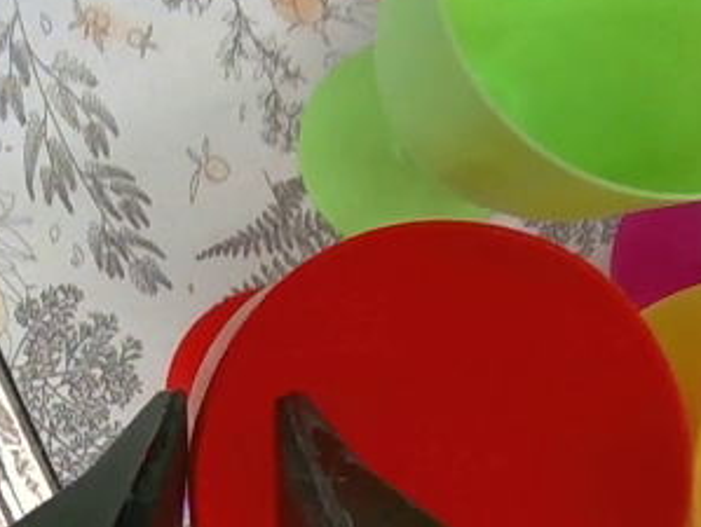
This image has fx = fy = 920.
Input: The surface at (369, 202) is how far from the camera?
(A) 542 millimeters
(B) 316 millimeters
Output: B
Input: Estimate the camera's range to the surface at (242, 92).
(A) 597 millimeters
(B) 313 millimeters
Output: B
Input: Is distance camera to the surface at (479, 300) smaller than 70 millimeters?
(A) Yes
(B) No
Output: B
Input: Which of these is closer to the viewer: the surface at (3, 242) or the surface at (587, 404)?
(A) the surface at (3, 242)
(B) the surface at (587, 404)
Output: B
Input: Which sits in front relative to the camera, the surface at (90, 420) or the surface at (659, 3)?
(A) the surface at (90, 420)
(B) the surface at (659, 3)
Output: B
